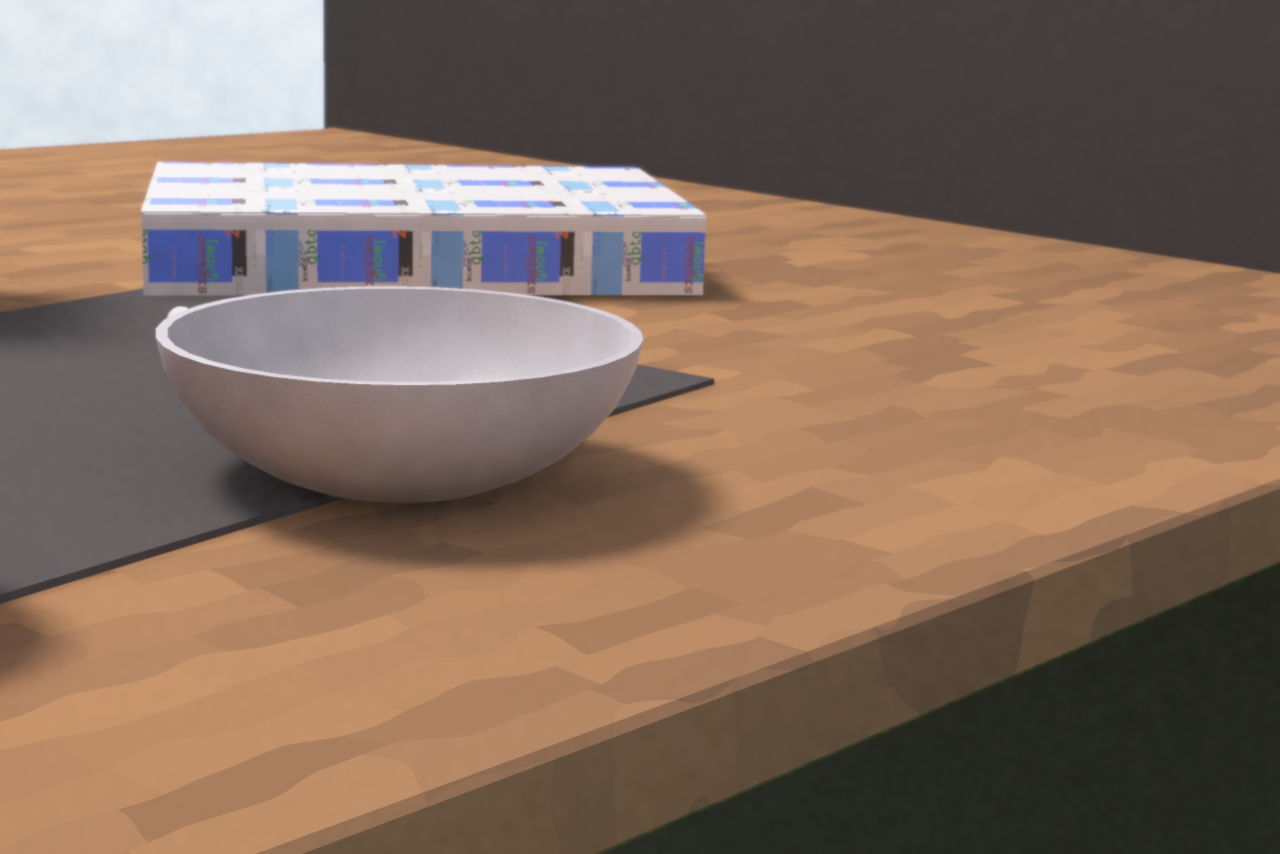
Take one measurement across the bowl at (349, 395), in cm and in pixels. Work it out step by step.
Physical span: about 11.6 cm
Opposite edges: (177, 395), (622, 395)
Span in pixels = 622 - 177 = 445 px
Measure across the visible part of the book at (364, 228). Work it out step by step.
Physical span: about 22.9 cm
Opposite edges: (142, 228), (705, 228)
Span in pixels = 705 - 142 = 563 px
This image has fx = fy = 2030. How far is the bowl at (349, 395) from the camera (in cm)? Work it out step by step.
Depth = focal length * physical span / span in pixels = 2030 * 11.6 / 445 = 52.9 cm
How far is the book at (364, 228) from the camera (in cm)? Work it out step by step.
Depth = focal length * physical span / span in pixels = 2030 * 22.9 / 563 = 82.6 cm
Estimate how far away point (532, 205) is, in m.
0.854
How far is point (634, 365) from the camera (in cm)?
55.0
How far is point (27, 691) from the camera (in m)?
0.410
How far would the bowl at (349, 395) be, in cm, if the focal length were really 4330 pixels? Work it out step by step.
Depth = focal length * physical span / span in pixels = 4330 * 11.6 / 445 = 112.9 cm
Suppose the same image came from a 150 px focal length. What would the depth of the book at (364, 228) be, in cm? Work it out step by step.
Depth = focal length * physical span / span in pixels = 150 * 22.9 / 563 = 6.1 cm
